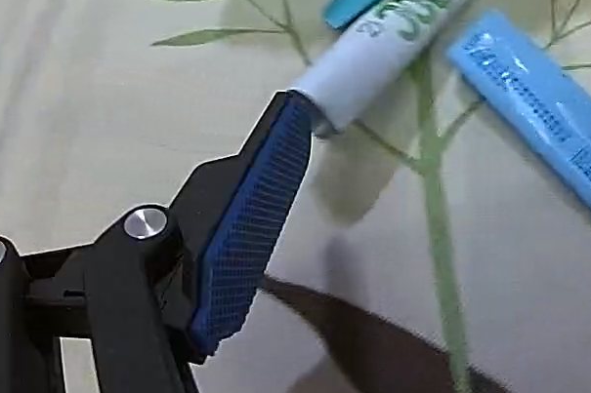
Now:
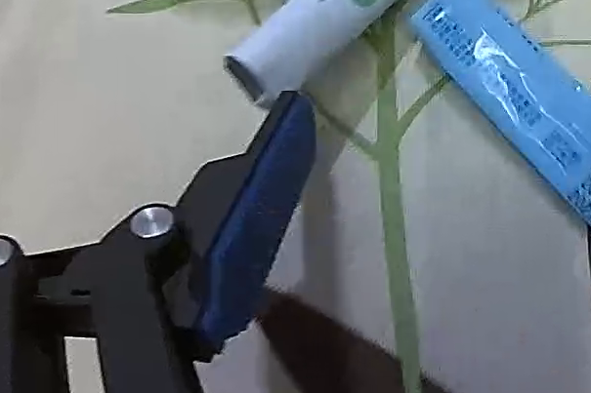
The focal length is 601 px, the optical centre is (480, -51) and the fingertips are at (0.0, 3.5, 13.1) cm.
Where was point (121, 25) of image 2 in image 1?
[165, 57]
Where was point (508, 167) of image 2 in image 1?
[541, 181]
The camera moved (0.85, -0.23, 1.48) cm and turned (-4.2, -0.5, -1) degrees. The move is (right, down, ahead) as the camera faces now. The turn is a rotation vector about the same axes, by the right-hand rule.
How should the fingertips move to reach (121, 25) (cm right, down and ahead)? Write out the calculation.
Match in image 1: (165, 57)
Lens distortion: too large to triangulate
Depth ≈ 14.0 cm
Right of the camera ≈ -9.7 cm
Down from the camera ≈ 2.1 cm
Offset = (right, down, depth) − fingertips = (-9.7, 2.1, 14.0) − (0.0, 3.5, 13.1) = (-9.7, -1.4, 0.9) cm
Between the fingers? no
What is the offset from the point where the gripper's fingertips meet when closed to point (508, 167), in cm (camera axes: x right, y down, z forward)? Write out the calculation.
Match in image 1: (541, 181)
Lens distortion: significant, but it mostly cancels in the depth
Corrected for the turn = (541, 181) rotated by (4.2, 0.5, 1) degrees = (541, 133)
Parallax in y = 133 − 167 = -34 px
Pixels from centre = 133 − (-51) = 184 px
Depth = (focal length × move down − pixels from centre × move ahead) ÷ parallax = (601 × (-0.23) − 184 × 1.48) ÷ (-34) = (-138.23 − 272.32) ÷ (-34) = -410.55 ÷ (-34) = 12.1 cm
Right of the camera ≈ 0.6 cm
Down from the camera ≈ 4.6 cm
Offset = (right, down, depth) − fingertips = (0.6, 4.6, 12.1) − (0.0, 3.5, 13.1) = (0.6, 1.1, -1.0) cm
Between the fingers? yes
